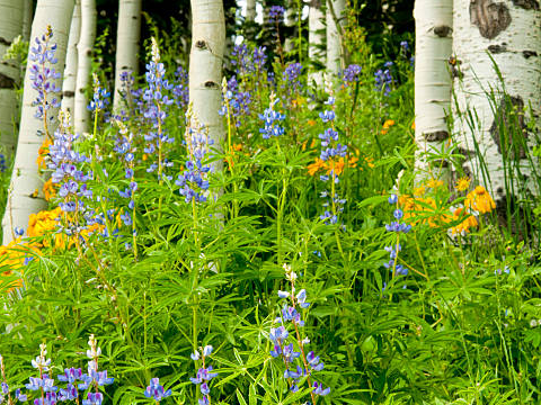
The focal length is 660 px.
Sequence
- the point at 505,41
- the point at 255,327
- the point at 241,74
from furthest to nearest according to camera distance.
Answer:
the point at 241,74 > the point at 505,41 > the point at 255,327

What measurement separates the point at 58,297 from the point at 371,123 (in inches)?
120

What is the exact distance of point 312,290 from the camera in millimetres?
1891

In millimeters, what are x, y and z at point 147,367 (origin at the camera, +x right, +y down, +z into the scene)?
(-333, 446, 1765)

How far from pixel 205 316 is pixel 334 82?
3749 millimetres

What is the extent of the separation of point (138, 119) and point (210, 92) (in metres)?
2.14

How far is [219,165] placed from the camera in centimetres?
283

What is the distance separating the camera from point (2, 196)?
13.6 ft

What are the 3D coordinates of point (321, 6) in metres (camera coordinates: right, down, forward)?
(0.60, -2.31, 7.80)

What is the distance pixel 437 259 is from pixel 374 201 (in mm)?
429

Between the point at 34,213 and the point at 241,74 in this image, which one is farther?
the point at 241,74

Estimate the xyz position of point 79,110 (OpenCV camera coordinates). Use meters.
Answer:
(-2.34, -1.12, 8.01)

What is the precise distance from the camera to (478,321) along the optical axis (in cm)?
215

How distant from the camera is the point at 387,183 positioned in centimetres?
340

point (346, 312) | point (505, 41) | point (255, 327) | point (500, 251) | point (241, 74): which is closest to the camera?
point (255, 327)

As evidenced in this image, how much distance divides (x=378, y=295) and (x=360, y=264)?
0.17m

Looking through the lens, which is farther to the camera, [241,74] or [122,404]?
[241,74]

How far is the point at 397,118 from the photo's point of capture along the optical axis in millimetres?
5243

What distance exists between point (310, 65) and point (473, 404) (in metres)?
5.95

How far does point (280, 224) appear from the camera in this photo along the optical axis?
212 cm

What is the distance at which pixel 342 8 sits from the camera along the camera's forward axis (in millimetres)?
8046

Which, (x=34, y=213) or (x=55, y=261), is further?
(x=34, y=213)

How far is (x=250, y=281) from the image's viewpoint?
2.13 m
